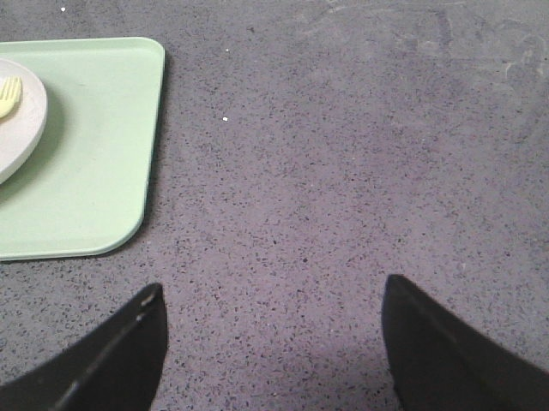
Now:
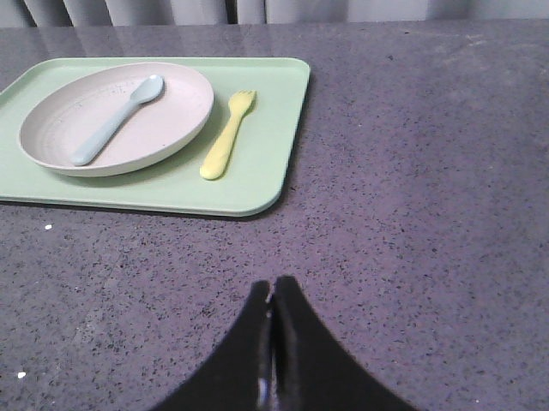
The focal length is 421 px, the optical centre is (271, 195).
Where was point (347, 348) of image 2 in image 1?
[227, 389]
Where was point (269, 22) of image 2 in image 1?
out of view
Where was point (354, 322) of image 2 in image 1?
[232, 358]
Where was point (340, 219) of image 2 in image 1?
[211, 238]
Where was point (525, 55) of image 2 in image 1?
[381, 22]
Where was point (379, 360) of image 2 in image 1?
[259, 397]
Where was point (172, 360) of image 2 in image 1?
out of view
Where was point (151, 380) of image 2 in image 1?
out of view
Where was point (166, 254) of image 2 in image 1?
[15, 314]
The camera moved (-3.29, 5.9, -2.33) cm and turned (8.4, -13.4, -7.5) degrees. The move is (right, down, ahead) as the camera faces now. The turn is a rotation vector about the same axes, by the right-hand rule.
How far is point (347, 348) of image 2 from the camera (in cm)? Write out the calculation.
Match in image 1: (227, 389)
Lens distortion: small
With the camera's turn undone = (227, 389) rotated by (-8.4, 13.4, 7.5) degrees = (295, 467)
Shift in y = 467 - 348 = 119 px
Pixels from centre = 467 - 195 = 272 px
Depth = (focal length * move down - pixels from centre * move ahead) / shift = (421 * 5.9 - 272 * (-2.33)) / 119 = (2483.9 - (-633.76)) / 119 = 3117.66 / 119 = 26.2 cm
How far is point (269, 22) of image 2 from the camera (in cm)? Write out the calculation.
Match in image 1: out of view, so can't triangulate
Depth by eye ~ 64.9 cm
